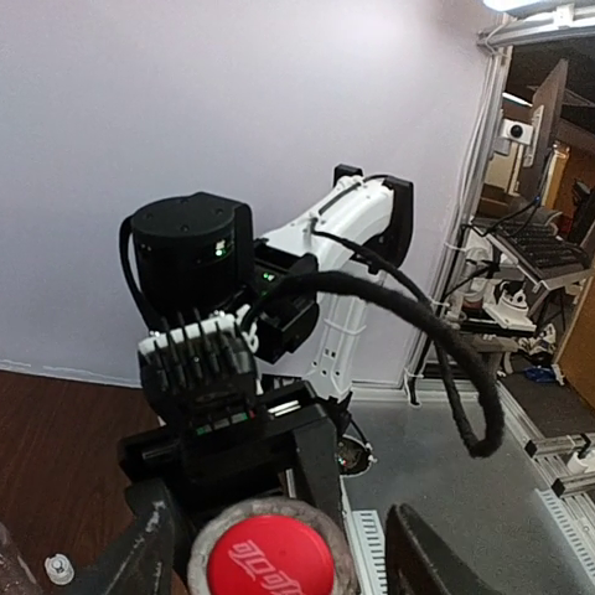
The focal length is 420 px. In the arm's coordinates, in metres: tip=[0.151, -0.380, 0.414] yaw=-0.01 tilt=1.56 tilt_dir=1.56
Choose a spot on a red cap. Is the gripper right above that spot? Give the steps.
Red cap: pixel (270, 554)
Spot straight below the gripper: (279, 525)
Error right in the image ≈ -0.003 m
Error up in the image ≈ -0.013 m
Image right, in the arm's axes = (cos(yaw), sin(yaw)) = (cos(-0.01), sin(-0.01)) = (1.000, -0.010)
Image up, in the arm's axes = (-sin(yaw), cos(yaw)) = (0.010, 1.000)
Move = error right × image right + error up × image up = -0.003 × (1.000, -0.010) + (-0.013) × (0.010, 1.000) = (-0.003, -0.013) m
Goal = tip + move = (0.151, -0.380) + (-0.003, -0.013) = (0.148, -0.393) m
Length of the move = √((-0.003)² + (-0.013)²) = 0.013 m
Lined up (within 0.02 m)? 0.013 < 0.02, so yes
